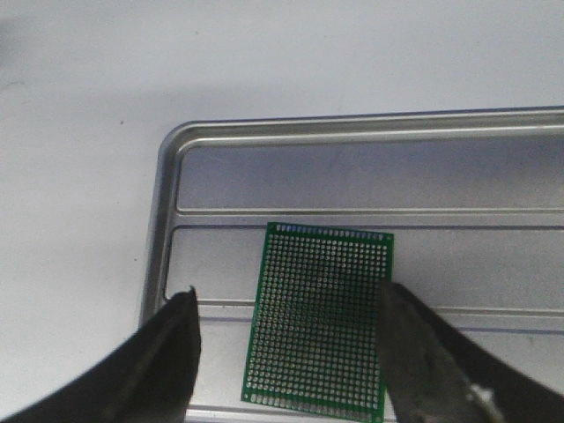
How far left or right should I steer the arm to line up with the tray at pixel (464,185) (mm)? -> right by 84 millimeters
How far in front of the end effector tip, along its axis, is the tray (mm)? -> about 98 millimeters
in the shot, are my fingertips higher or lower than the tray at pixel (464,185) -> lower
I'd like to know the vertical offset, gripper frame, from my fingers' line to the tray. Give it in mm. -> up by 6 millimeters
